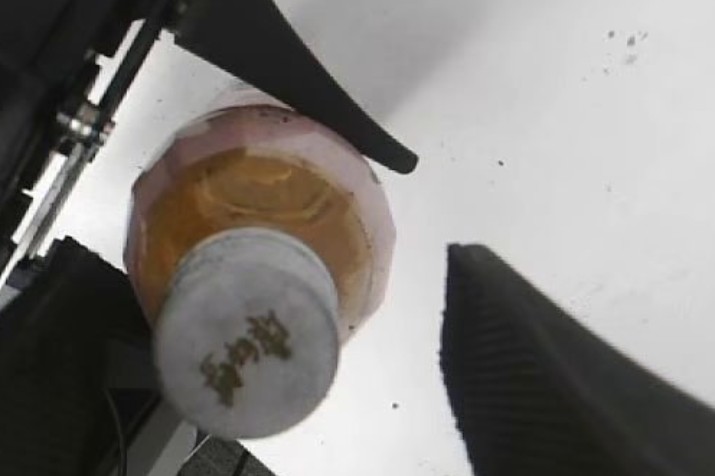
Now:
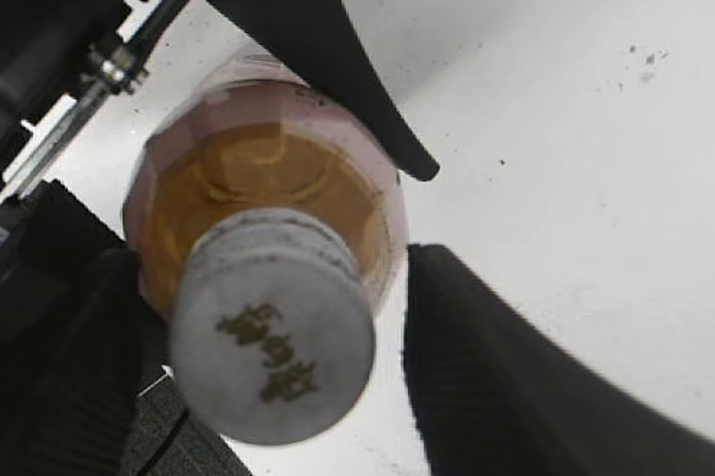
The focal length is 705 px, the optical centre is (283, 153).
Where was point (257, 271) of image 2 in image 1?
[217, 288]
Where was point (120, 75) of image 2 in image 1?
[88, 130]
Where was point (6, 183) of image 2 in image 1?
[16, 247]
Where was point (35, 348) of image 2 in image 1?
on the gripper
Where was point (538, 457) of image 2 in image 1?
on the gripper
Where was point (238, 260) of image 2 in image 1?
[201, 280]
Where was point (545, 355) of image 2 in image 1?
on the gripper
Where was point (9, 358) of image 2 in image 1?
on the gripper
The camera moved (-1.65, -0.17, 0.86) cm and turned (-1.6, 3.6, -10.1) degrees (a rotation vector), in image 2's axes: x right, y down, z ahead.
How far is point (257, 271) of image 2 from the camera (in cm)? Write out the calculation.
Same point in image 1: (217, 288)
Lens distortion: small
With the camera's turn undone = (217, 288) rotated by (1.6, -3.6, 10.1) degrees = (152, 251)
Disparity in x = 152 - 257 = -105 px
Pixels from centre = 152 - 283 = -131 px
Depth = (focal length * move right - pixels from centre * move ahead) / disparity = (705 * (-1.65) - (-131) * 0.86) / (-105) = (-1163.25 - (-112.66)) / (-105) = -1050.59 / (-105) = 10.0 cm
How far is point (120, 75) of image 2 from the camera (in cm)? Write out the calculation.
Same point in image 1: (88, 130)
Lens distortion: small
With the camera's turn undone = (88, 130) rotated by (1.6, -3.6, 10.1) degrees = (48, 71)
Disparity in x = 48 - 120 = -72 px
Pixels from centre = 48 - 283 = -235 px
Depth = (focal length * move right - pixels from centre * move ahead) / disparity = (705 * (-1.65) - (-235) * 0.86) / (-72) = (-1163.25 - (-202.1)) / (-72) = -961.15 / (-72) = 13.3 cm
